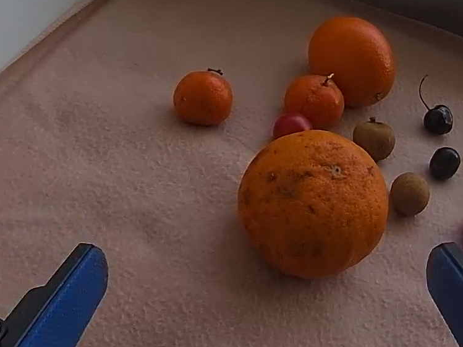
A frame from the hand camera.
Is the large speckled orange seen at column 311, row 195 too wide for the robot's fingers, which open to 4 in? Format: JSON
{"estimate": false}
In which direction, left or right, would the large speckled orange seen at column 311, row 195 need to slide to be horizontally centred in this wrist-camera image? Format: JSON
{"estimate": "left"}
